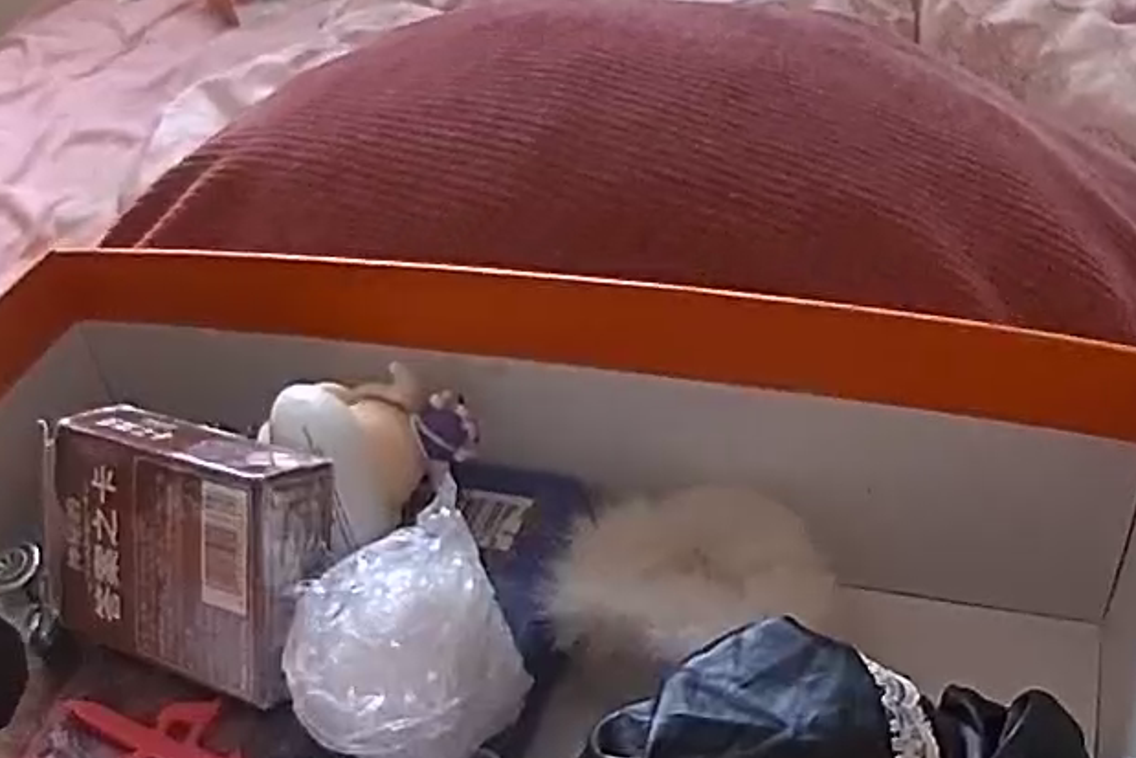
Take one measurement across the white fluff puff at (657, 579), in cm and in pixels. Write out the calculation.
True span ≈ 4.8 cm
Opposite edges: (548, 603), (813, 546)
Span in the image = √((813 - 548)² + (603 - 546)²) = 271 px
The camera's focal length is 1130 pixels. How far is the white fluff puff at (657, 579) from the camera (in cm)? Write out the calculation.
Distance from the camera = focal length × true span / span in the image = 1130 × 4.8 / 271 = 20.0 cm
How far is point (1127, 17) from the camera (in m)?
0.591
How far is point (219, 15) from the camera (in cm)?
100.9
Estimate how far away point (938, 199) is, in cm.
27.5
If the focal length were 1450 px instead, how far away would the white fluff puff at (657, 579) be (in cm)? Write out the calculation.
Distance from the camera = focal length × true span / span in the image = 1450 × 4.8 / 271 = 25.7 cm
